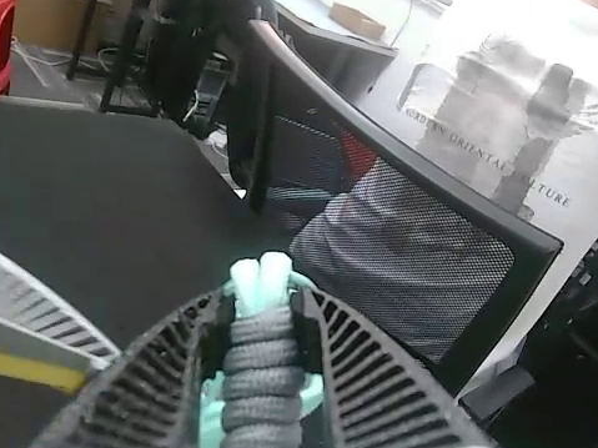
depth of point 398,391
Approx. 93 mm.

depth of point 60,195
Approx. 576 mm.

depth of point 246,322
Approx. 113 mm.

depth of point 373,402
Approx. 91 mm.

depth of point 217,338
Approx. 108 mm.

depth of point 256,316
Approx. 114 mm.

